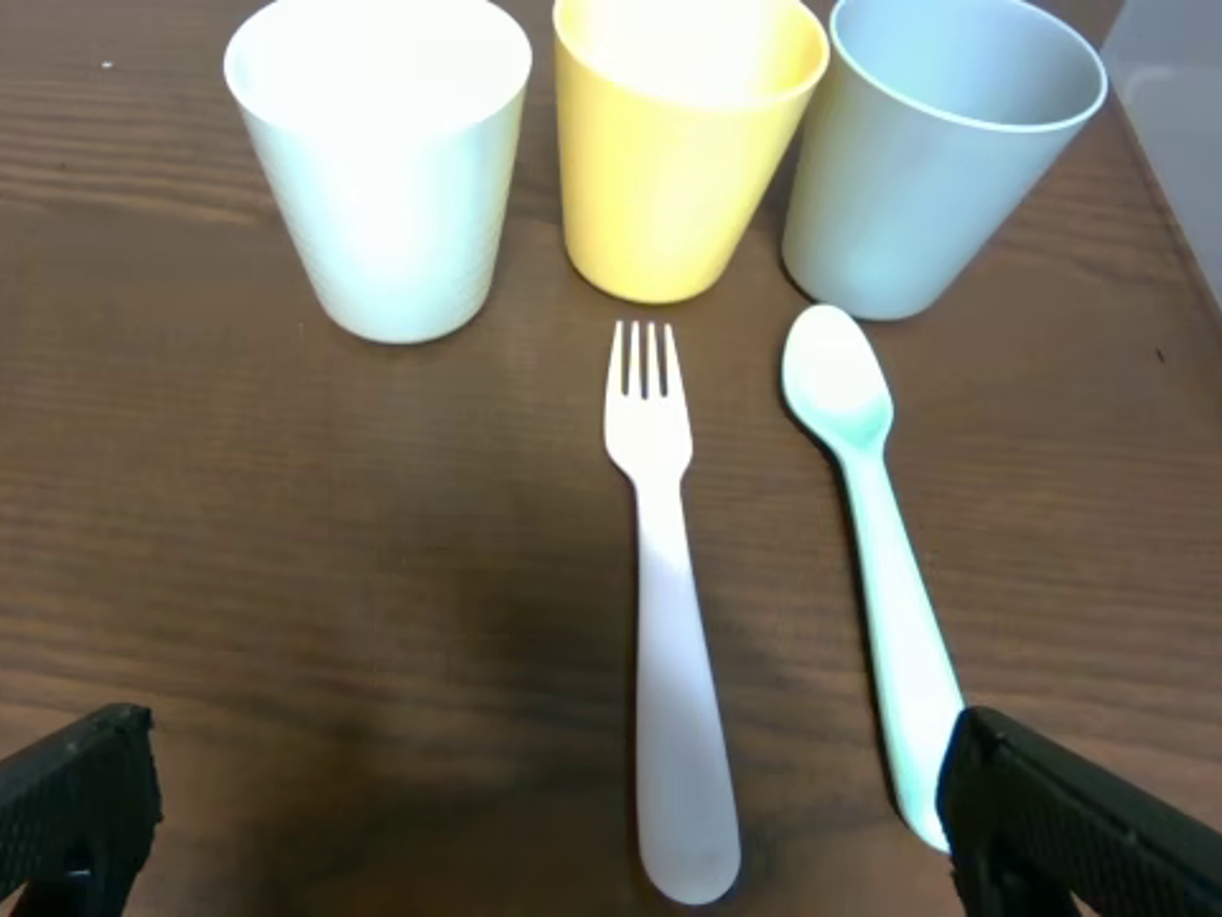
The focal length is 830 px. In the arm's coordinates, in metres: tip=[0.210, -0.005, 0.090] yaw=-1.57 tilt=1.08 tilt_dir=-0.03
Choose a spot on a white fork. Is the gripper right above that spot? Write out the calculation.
White fork: pixel (681, 765)
Spot straight below the gripper: (502, 892)
Gap right in the picture ≈ 0.040 m
Gap up in the picture ≈ 0.027 m
Picture right, in the arm's axes = (cos(yaw), sin(yaw)) = (cos(-1.57), sin(-1.57)) = (0.001, -1.000)
Picture up, in the arm's axes = (-sin(yaw), cos(yaw)) = (1.000, 0.001)
Move = gap right * picture right + gap up * picture up = 0.040 * (0.001, -1.000) + 0.027 * (1.000, 0.001) = (0.027, -0.040) m
New position = tip + move = (0.210, -0.005) + (0.027, -0.040) = (0.237, -0.045) m
Length of the move = sqrt(0.027^2 + (-0.040)^2) = 0.048 m
Lined up (within 0.02 m)? 0.048 >= 0.02, so no
